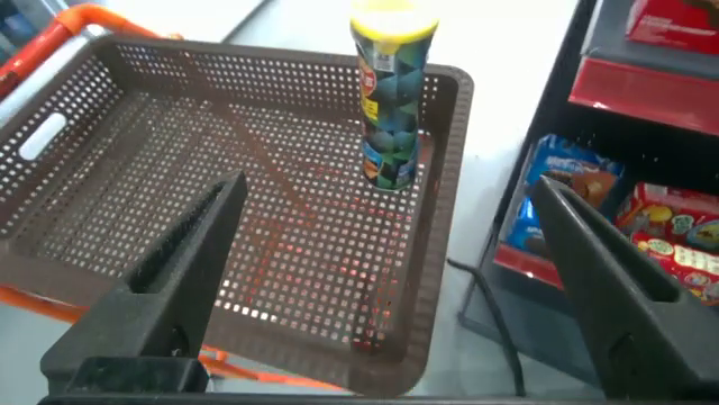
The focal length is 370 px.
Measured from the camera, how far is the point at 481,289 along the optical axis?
109.4 cm

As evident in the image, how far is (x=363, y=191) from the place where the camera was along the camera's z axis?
1.425ft

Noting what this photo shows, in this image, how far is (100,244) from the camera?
17.08 inches

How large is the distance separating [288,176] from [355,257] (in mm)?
142

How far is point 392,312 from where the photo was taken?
357 millimetres

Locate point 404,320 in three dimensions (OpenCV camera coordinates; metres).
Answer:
(0.044, 0.108, 0.352)

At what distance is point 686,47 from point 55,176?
2.364 feet

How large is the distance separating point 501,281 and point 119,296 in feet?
3.75

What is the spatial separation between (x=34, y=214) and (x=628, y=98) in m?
0.68

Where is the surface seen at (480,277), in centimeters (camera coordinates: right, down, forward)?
(36.5, 21.0, 110.1)

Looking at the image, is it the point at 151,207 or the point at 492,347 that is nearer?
the point at 151,207

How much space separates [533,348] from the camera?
1005 mm

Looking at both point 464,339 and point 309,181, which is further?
point 464,339

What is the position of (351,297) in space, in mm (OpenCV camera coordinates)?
(-8, 90, 367)

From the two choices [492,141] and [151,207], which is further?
[492,141]

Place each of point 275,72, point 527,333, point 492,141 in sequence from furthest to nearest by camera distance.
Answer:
point 492,141 > point 527,333 > point 275,72

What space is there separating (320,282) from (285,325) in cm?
5.4

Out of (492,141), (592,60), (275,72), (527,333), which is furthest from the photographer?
(492,141)

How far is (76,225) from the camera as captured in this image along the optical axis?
45.0 cm

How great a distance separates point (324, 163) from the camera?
18.31 inches

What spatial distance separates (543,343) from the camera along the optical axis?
100.6 centimetres

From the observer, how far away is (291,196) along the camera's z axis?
0.44 meters

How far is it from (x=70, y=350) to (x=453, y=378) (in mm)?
1146
